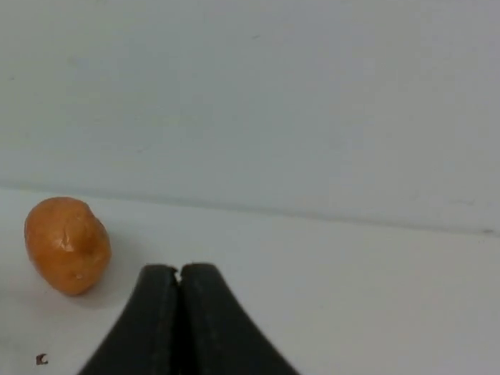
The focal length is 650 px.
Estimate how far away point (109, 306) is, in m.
0.489
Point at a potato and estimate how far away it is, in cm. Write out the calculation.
Pixel: (68, 244)
Endpoints: (36, 204), (96, 282)
Apparent span = √((96 − 36)² + (282 − 204)²) = 98 px
Actual span ≈ 7.7 cm
Depth = focal length × actual span / apparent span = 650 × 7.7 / 98 = 51.1 cm
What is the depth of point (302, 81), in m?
0.544
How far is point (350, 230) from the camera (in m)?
0.586
